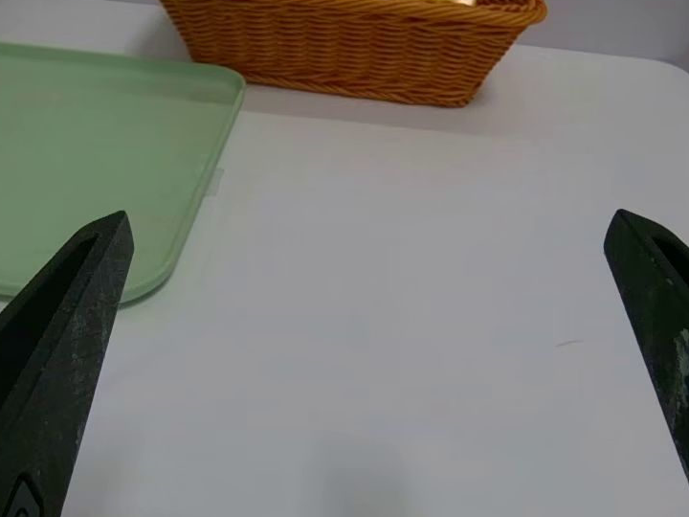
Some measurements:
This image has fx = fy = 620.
whats closer to the camera the surface at (215,454) or the surface at (527,64) the surface at (215,454)
Is the surface at (423,478) more in the foreground than the surface at (139,113)? Answer yes or no. yes
what depth is the surface at (387,102) at
Give it in m. ~0.493 meters
So how far away from us is the surface at (606,483) in this picture (m)? ~0.252 meters
From the camera, how far is the surface at (101,14) (m)? ~0.575 meters
